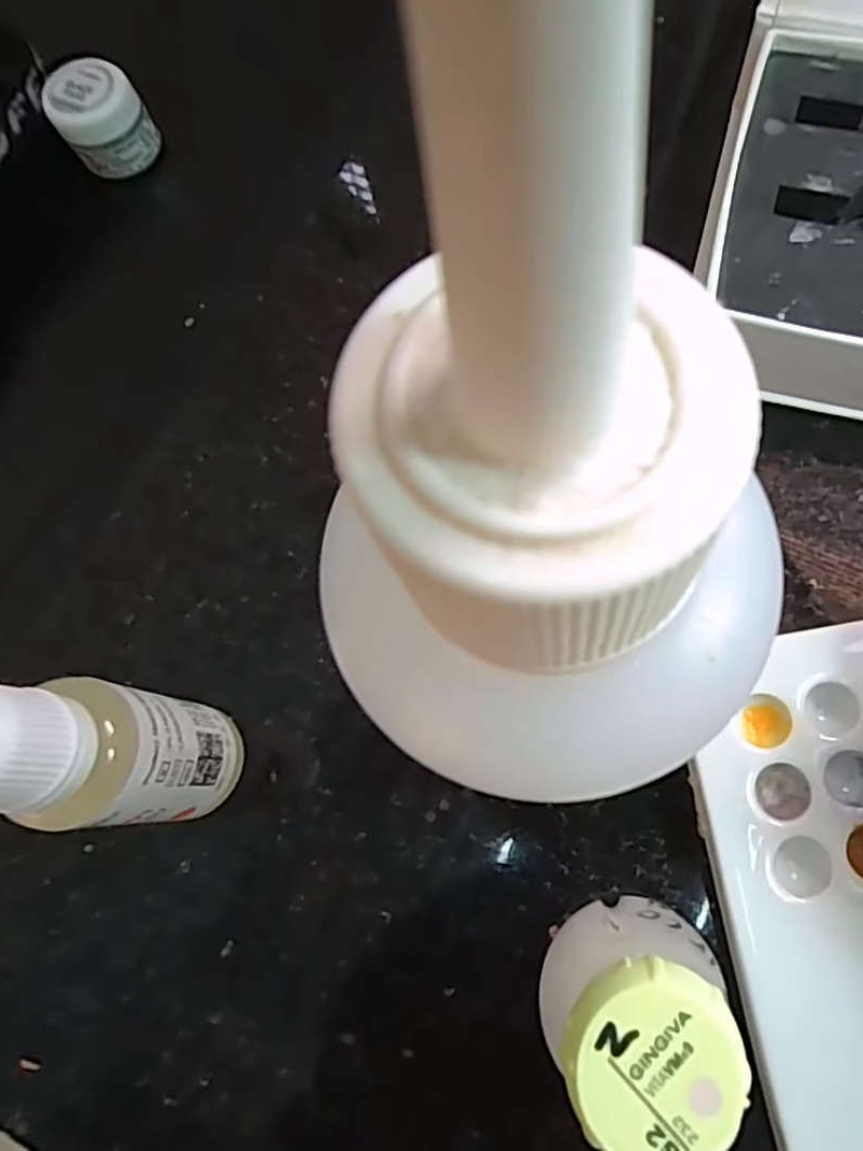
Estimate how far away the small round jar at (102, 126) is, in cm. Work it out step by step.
Edge pixels: (63, 63), (140, 174)
True size ≈ 5.3 cm
Apparent size = sqrt((140 - 63)^2 + (174 - 63)^2) = 135 px
Focal length ≈ 700 px
Distance = focal length * true size / apparent size = 700 * 5.3 / 135 = 27.5 cm
